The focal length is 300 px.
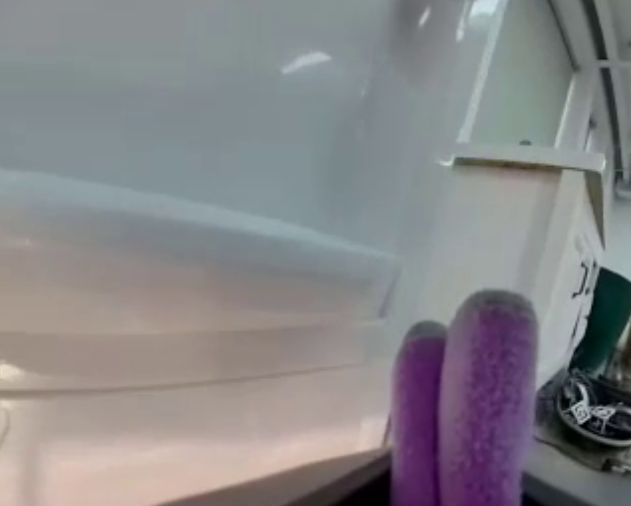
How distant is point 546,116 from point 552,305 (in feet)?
6.169

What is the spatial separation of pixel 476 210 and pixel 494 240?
0.096 meters

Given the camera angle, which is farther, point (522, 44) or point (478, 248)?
point (522, 44)

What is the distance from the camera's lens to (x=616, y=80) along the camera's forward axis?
1.656 m

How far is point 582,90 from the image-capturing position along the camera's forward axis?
1.735 meters

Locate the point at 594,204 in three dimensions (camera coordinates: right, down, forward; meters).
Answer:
(0.702, -0.162, 0.562)

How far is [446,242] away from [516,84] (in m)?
1.281

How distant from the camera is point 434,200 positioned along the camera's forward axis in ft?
2.557

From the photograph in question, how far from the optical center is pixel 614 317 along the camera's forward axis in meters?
1.031

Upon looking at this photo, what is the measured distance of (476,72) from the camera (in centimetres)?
92.6

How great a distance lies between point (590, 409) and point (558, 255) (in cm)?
62.0

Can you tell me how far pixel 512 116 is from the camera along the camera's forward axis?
4.356 feet

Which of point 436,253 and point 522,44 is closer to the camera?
point 436,253

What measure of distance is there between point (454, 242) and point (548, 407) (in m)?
0.717

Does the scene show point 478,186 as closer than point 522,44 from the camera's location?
Yes

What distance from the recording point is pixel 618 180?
2989 millimetres

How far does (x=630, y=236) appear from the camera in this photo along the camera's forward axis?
2.866 m

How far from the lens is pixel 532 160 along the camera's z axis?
55.0 centimetres

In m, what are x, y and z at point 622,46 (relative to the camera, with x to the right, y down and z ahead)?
(2.287, -1.943, 1.440)

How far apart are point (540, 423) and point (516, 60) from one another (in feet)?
5.786

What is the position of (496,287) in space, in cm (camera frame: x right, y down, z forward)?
(40.7, 7.4, 59.8)
